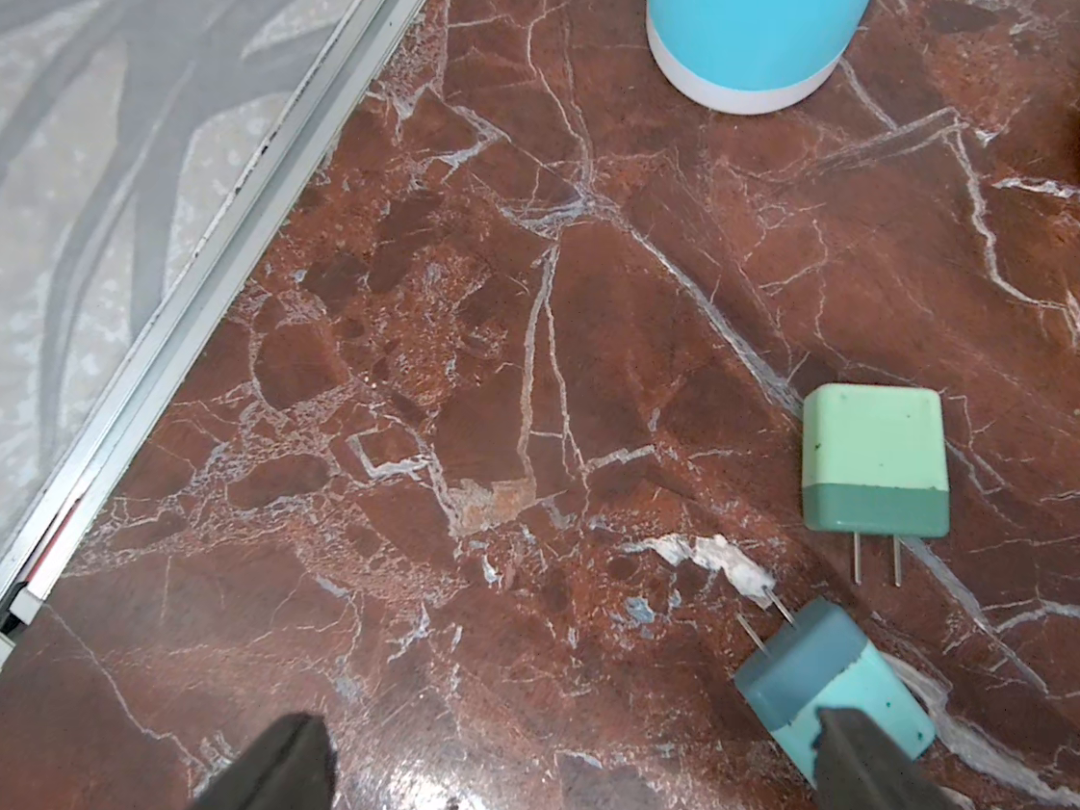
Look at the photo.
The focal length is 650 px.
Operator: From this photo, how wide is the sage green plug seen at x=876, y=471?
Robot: 44 mm
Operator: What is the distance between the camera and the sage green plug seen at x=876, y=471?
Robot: 210 mm
